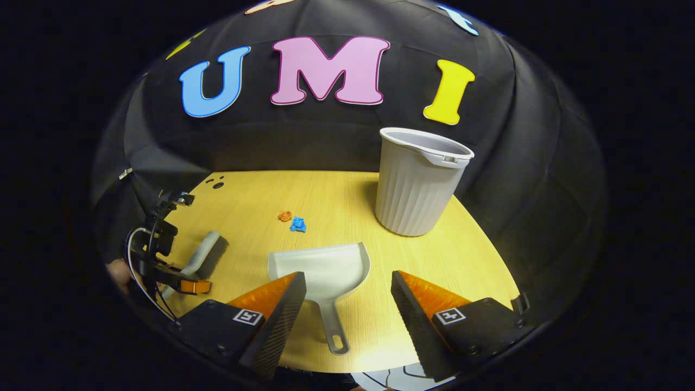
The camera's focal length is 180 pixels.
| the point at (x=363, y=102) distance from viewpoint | 18.9 inches |
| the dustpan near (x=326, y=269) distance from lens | 12.9 inches |
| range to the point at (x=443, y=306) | 2.9 inches |
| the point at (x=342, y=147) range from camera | 24.0 inches |
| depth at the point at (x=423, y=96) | 18.1 inches |
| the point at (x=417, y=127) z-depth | 21.7 inches |
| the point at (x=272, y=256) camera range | 13.0 inches |
